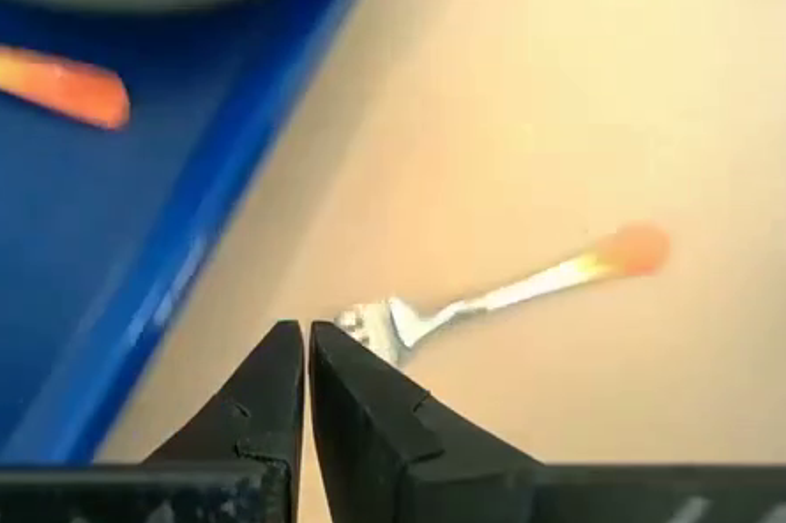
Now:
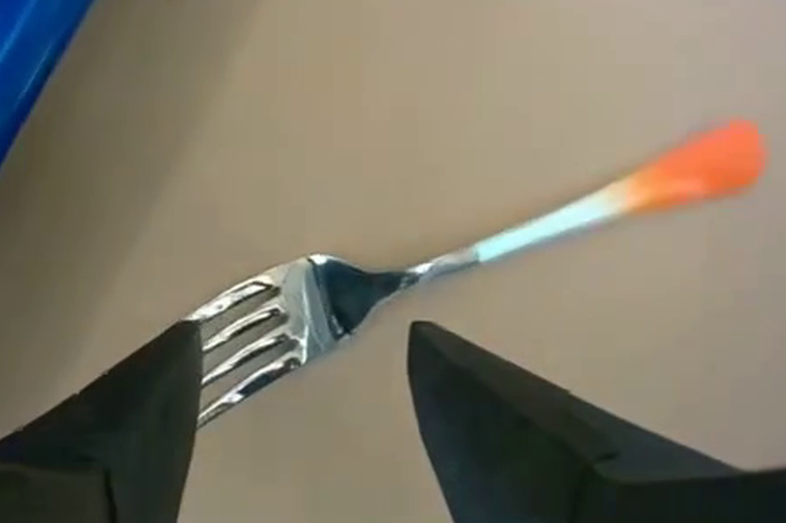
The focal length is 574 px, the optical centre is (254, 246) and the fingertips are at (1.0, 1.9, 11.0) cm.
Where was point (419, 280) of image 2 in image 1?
[450, 319]
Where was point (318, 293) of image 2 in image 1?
[389, 325]
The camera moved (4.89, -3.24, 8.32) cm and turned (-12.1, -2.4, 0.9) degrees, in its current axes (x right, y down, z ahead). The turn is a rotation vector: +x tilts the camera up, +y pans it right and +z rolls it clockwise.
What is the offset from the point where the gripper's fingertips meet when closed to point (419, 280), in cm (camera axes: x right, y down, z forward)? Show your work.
Same point in image 1: (450, 319)
Lens distortion: small
With the camera's turn undone = (450, 319) rotated by (12.1, 2.4, -0.9) degrees = (477, 194)
Parallax in y = 194 - 280 = -86 px
Pixels from centre = 194 - 246 = -52 px
Depth = (focal length × move down - pixels from centre × move ahead) / parallax = (574 × (-3.24) - (-52) × 8.32) / (-86) = (-1859.76 - (-432.64)) / (-86) = -1427.12 / (-86) = 16.6 cm
Right of the camera = (x - centre x) × depth / focal length = (419 - 254) × 16.6 / 574 = 4.8 cm
Down from the camera = (y - centre y) × depth / focal length = (280 - 246) × 16.6 / 574 = 1.0 cm
From the fingertips = (right, down, depth) - fingertips = (4.8, 1.0, 16.6) - (1.0, 1.9, 11.0) = (3.8, -0.9, 5.6) cm
Would the fingertips close on that exact spot? no
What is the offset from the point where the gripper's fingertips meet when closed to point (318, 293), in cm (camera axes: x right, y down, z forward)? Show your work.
Same point in image 1: (389, 325)
Lens distortion: small
With the camera's turn undone = (389, 325) rotated by (12.1, 2.4, -0.9) degrees = (414, 201)
Parallax in x = 414 - 318 = 96 px
Pixels from centre = 414 - 254 = 160 px
Depth = (focal length × move right - pixels from centre × move ahead) / parallax = (574 × 4.89 - 160 × 8.32) / 96 = (2806.86 - 1331.2) / 96 = 1475.66 / 96 = 15.4 cm
Right of the camera = (x - centre x) × depth / focal length = (318 - 254) × 15.4 / 574 = 1.7 cm
Down from the camera = (y - centre y) × depth / focal length = (293 - 246) × 15.4 / 574 = 1.3 cm
From the fingertips = (right, down, depth) - fingertips = (1.7, 1.3, 15.4) - (1.0, 1.9, 11.0) = (0.7, -0.6, 4.4) cm
Would the fingertips close on that exact spot? no
